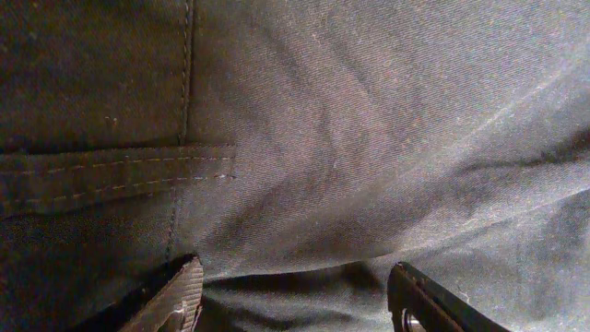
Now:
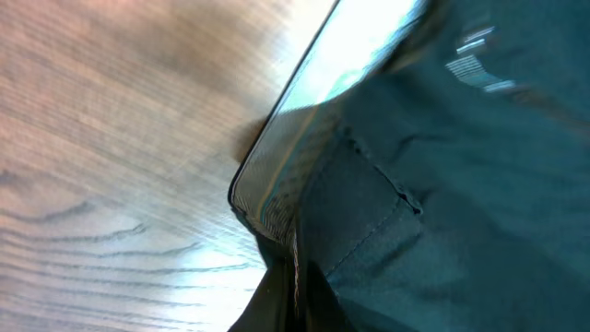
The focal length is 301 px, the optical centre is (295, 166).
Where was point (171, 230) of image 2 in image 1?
out of view
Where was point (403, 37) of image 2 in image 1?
out of view
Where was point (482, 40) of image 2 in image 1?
out of view
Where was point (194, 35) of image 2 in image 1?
out of view
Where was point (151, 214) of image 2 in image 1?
out of view
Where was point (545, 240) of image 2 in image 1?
out of view
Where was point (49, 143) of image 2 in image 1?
out of view
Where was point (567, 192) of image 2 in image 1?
out of view
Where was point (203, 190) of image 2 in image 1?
out of view
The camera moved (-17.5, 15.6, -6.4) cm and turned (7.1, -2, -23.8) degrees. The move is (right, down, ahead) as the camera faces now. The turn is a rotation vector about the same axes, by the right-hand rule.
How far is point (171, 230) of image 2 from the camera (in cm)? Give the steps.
In image 1: out of view, so can't triangulate
Estimated depth ≈ 17.1 cm
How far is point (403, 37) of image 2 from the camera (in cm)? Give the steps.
In image 1: out of view, so can't triangulate
Estimated depth ≈ 15.5 cm
